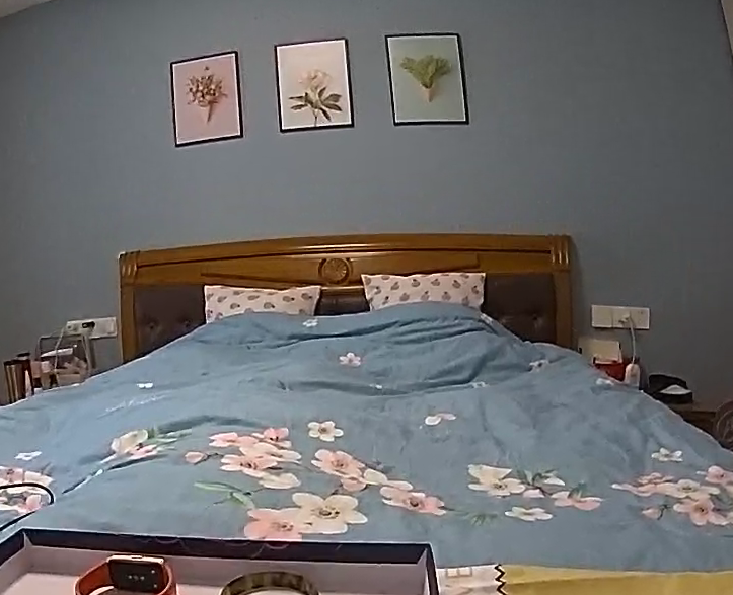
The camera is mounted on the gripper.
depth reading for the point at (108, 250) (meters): 2.58
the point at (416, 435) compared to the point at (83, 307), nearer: point at (416, 435)
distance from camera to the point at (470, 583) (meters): 0.37
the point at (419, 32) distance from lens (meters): 2.45
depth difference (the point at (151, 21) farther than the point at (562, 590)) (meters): 2.19
